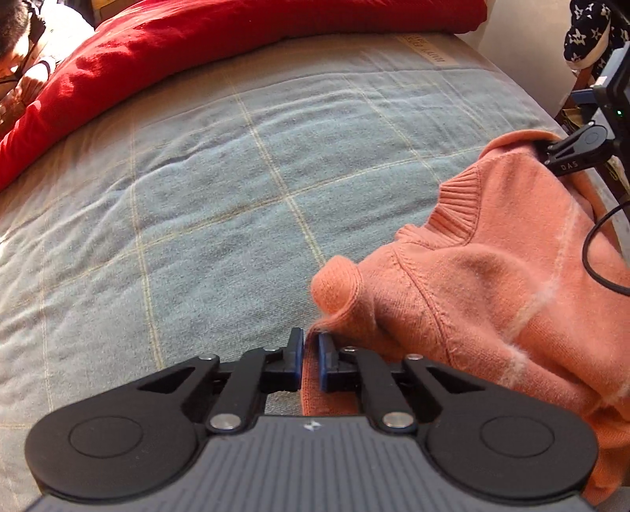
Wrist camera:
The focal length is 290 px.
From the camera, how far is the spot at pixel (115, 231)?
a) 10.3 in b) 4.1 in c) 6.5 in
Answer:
a
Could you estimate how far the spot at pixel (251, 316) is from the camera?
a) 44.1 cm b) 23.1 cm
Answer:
b
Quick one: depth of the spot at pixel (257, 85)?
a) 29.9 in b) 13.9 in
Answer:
b
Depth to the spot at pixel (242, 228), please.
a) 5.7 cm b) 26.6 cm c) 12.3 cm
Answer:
b
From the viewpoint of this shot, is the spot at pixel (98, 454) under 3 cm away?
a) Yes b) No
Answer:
b
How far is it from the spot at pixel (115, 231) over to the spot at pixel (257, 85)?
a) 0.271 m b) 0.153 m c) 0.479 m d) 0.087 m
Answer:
a
